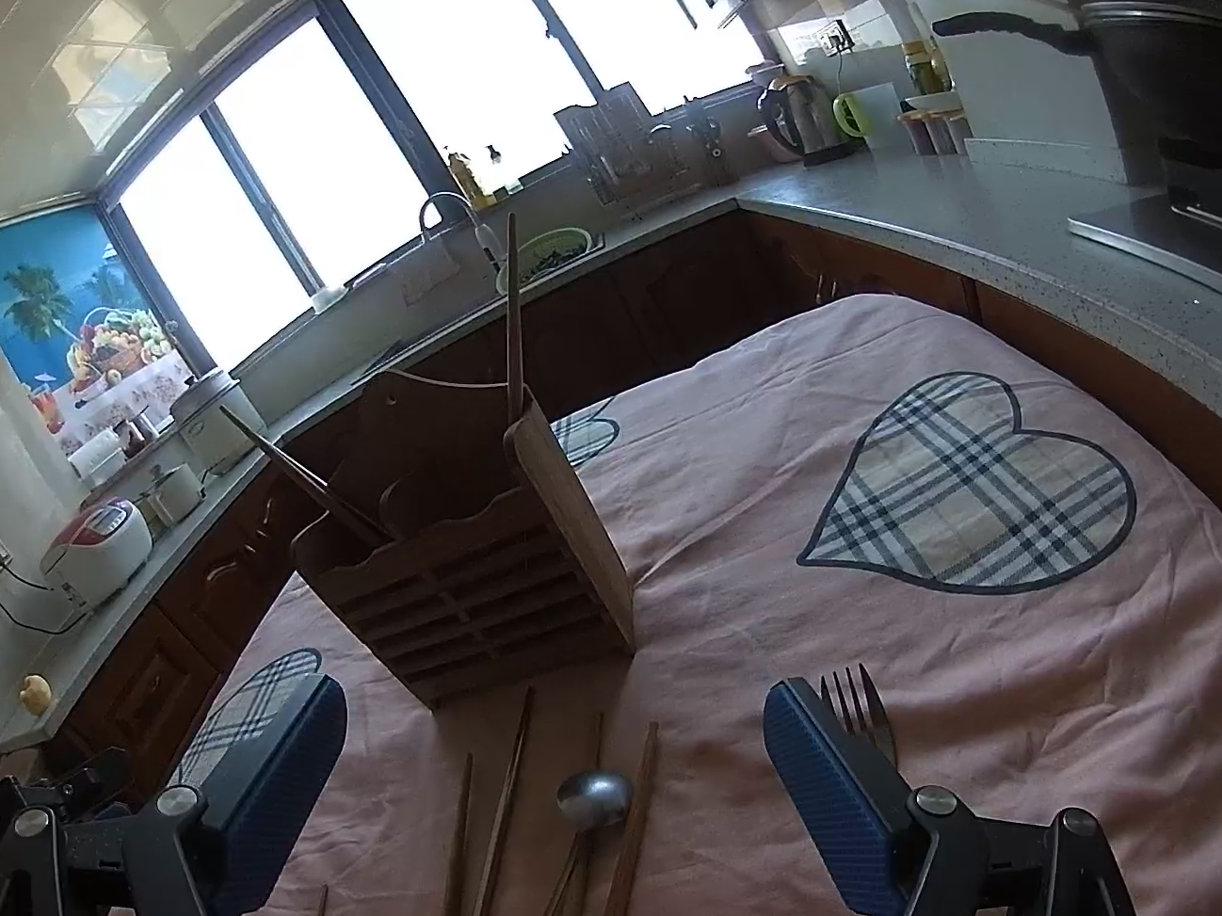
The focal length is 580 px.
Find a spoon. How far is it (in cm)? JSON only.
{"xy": [593, 798], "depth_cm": 23.2}
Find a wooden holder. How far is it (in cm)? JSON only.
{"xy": [499, 578], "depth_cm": 29.3}
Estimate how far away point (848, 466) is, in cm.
33.3
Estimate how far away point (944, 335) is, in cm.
37.9
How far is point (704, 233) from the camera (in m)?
1.236
